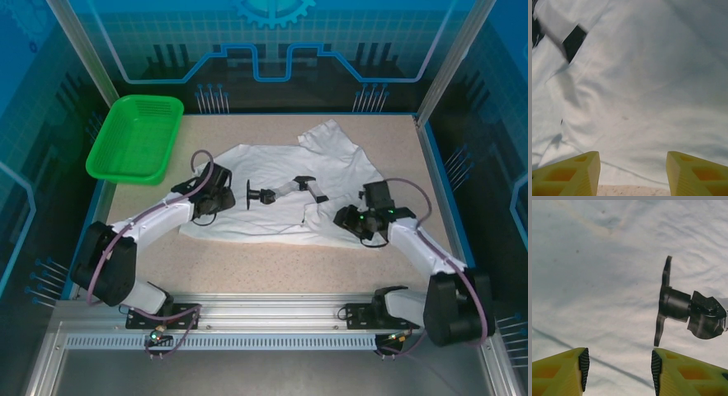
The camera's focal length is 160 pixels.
Operator: How much lateral travel brings the tool tip in line with the shirt at (588, 281)?
(A) right 3.8 cm (B) left 3.8 cm
Robot: B
Operator: Quick check: fingertips to the shirt at (588, 281), along the approach axis, how far?
(A) 11.2 cm (B) 5.4 cm
Robot: A
